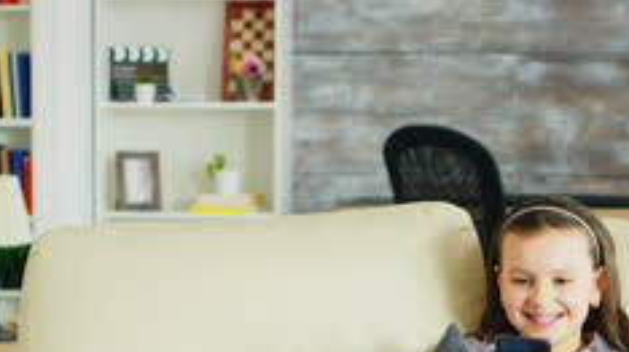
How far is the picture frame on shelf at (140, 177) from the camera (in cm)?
498.4
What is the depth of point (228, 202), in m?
4.816
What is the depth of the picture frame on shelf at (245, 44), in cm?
491.0
